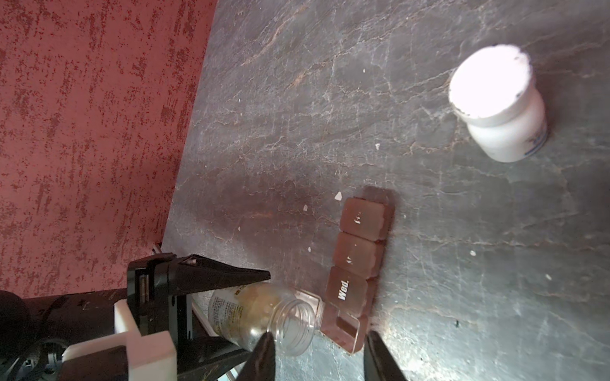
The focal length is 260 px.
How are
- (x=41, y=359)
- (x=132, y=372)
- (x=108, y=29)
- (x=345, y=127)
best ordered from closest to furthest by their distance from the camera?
(x=132, y=372) < (x=41, y=359) < (x=345, y=127) < (x=108, y=29)

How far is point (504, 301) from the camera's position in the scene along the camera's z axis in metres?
0.15

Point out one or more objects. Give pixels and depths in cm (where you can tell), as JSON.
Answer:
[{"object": "capped white bottle", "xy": [499, 106], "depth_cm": 10.9}, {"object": "clear uncapped bottle", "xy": [262, 315]}, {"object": "long brown box", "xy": [362, 219], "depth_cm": 20.9}]

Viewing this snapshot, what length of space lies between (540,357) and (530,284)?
0.04m

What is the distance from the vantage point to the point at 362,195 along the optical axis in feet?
0.79

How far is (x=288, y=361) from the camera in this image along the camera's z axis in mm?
275

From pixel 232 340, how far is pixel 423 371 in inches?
5.71

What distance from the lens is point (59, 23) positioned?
526mm

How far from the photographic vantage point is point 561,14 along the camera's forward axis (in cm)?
15.7

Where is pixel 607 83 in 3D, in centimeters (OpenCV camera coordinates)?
(16.5, -5.4, 13.6)

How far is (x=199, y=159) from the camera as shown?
0.56 meters

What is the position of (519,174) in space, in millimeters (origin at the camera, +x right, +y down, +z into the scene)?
(134, -9, 158)

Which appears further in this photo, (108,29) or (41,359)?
(108,29)

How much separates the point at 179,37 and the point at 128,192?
0.37 meters

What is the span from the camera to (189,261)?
0.23 metres

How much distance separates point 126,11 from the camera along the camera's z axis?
23.04 inches

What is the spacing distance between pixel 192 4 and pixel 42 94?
367 millimetres

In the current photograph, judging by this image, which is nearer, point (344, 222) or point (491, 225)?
point (491, 225)
